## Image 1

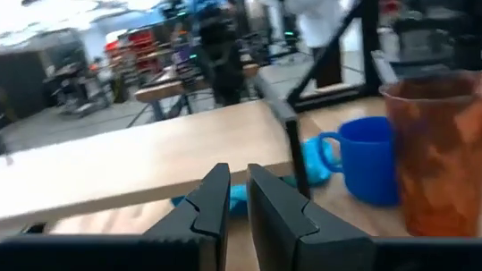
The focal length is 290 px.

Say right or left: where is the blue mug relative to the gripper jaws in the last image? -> right
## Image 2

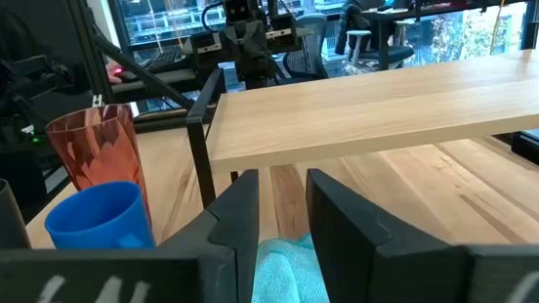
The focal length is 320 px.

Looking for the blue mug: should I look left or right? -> left
